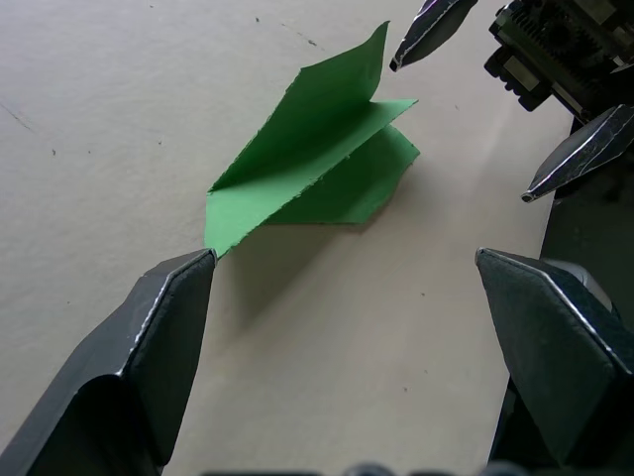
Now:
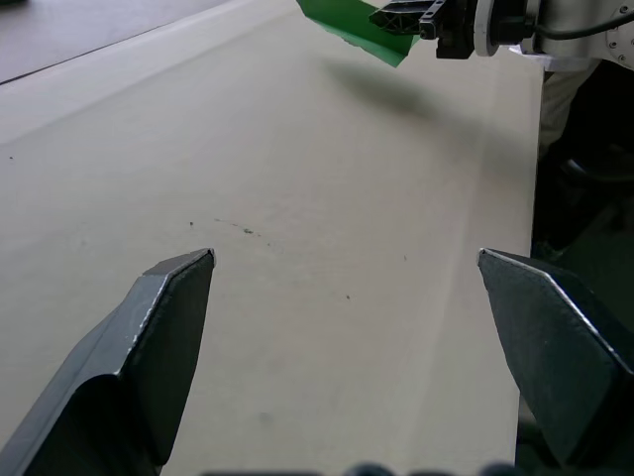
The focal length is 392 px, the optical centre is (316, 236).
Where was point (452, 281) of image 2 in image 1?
[488, 132]
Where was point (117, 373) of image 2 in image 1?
on the gripper
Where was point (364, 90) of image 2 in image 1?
out of view
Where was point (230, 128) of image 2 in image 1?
out of view
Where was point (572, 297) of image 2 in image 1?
on the gripper
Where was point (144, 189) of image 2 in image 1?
out of view
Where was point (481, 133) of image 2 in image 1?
hidden
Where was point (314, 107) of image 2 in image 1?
out of view
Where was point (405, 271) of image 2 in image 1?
[447, 112]
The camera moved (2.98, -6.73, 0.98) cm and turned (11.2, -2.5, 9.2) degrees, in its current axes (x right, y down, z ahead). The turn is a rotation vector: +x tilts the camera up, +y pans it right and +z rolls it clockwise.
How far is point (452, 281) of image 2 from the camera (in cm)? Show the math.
Match in image 1: (488, 132)
Lens distortion: small
Without the rotation = (488, 132) rotated by (-11.2, 2.5, -9.2) degrees = (489, 183)
Parallax in y = 183 - 281 = -98 px
Pixels from centre = 183 - 236 = -53 px
Depth = (focal length * move down - pixels from centre * move ahead) / parallax = (392 * (-6.73) - (-53) * 0.98) / (-98) = (-2638.16 - (-51.94)) / (-98) = -2586.22 / (-98) = 26.4 cm
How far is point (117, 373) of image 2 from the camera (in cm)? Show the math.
Match in image 1: it moves with the camera, so can't triangulate
Depth by eye: about 5.8 cm
